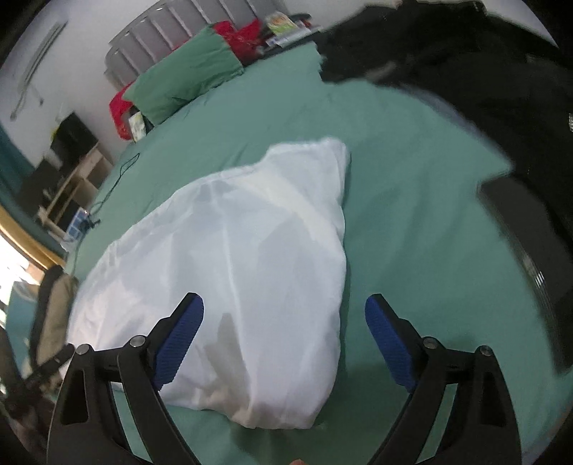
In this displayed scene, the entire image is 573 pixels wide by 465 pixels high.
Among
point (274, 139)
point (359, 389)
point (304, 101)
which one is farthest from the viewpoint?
point (304, 101)

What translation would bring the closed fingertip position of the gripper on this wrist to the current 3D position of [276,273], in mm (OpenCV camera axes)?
(-7, -12, 27)

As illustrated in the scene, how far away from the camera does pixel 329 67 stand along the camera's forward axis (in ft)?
1.11

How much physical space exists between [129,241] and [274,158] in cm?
26.4

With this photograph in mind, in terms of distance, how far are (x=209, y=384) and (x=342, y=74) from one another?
47.3 cm

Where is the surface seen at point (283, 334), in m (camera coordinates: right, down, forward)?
(-0.001, 0.059, 0.128)

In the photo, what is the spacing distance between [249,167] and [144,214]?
0.25 metres

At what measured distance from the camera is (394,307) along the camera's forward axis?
0.12 metres

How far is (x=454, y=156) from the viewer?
14.8 cm

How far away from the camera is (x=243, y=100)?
473 mm

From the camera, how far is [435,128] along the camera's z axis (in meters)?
0.17

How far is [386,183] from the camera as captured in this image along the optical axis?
16.6 cm

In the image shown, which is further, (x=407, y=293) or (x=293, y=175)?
(x=293, y=175)

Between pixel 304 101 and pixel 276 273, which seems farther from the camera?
pixel 304 101

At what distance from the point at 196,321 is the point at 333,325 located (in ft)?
0.25

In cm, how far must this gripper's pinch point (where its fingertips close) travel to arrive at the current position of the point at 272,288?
2.3

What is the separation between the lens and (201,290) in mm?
175

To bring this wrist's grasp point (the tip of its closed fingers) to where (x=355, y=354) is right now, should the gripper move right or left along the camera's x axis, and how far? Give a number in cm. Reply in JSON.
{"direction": "right", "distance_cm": 4.0}

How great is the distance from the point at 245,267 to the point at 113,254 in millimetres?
302

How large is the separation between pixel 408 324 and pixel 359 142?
191mm

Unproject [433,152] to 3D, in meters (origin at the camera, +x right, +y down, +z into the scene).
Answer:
(0.138, -0.080, 0.161)

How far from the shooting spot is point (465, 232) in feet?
0.38

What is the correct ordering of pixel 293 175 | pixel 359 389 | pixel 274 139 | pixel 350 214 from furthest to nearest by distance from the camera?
pixel 274 139 → pixel 293 175 → pixel 350 214 → pixel 359 389

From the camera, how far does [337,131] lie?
0.23 meters

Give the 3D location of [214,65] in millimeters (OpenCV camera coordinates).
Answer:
(-339, -836, 784)

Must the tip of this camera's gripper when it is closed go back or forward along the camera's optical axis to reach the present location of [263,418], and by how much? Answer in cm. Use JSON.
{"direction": "back", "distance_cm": 3.1}

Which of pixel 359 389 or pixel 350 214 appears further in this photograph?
pixel 350 214
